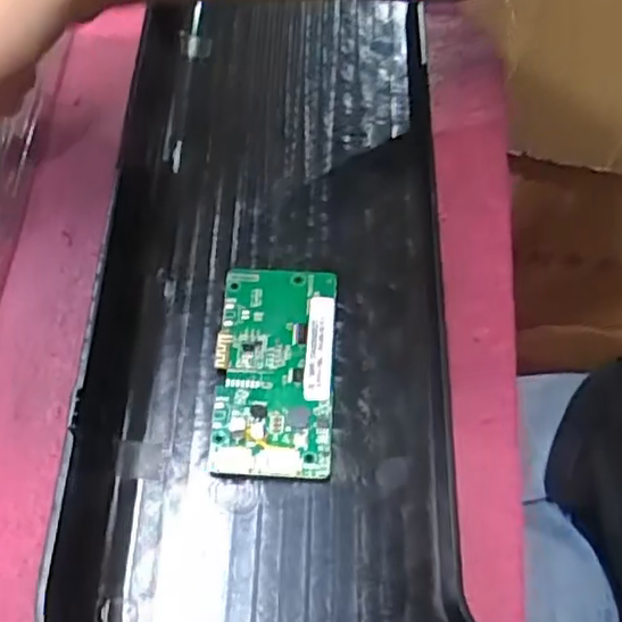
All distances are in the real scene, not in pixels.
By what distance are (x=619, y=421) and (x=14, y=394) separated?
35.7cm

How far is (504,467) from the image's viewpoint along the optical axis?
0.956ft

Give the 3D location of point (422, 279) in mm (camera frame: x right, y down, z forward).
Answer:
(49, -14, 334)

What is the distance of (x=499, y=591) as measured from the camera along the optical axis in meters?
0.266

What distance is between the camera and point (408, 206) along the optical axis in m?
0.357

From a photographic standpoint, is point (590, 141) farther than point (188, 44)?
Yes

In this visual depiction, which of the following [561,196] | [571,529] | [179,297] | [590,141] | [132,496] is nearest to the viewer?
[132,496]

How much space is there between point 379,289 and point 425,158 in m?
0.084

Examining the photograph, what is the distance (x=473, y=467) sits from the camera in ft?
0.948

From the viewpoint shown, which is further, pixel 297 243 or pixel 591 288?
pixel 591 288

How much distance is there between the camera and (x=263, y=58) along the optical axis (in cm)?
41.2

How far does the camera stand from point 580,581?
0.427 m

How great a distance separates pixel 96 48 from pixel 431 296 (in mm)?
213

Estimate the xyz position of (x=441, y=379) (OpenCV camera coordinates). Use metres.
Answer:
(0.055, 0.029, 0.311)

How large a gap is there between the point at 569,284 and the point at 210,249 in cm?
62.7

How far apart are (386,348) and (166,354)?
3.68 inches

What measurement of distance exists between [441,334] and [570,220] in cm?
50.9

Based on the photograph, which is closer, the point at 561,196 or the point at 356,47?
the point at 356,47

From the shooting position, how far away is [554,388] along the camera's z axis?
51.9 centimetres

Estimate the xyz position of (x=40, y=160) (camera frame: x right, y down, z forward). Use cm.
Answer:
(-13.6, -7.5, 37.0)

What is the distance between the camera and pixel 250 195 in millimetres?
357

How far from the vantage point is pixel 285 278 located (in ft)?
1.076

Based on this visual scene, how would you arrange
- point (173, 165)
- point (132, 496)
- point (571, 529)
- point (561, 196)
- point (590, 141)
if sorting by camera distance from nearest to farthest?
point (132, 496) < point (173, 165) < point (571, 529) < point (590, 141) < point (561, 196)
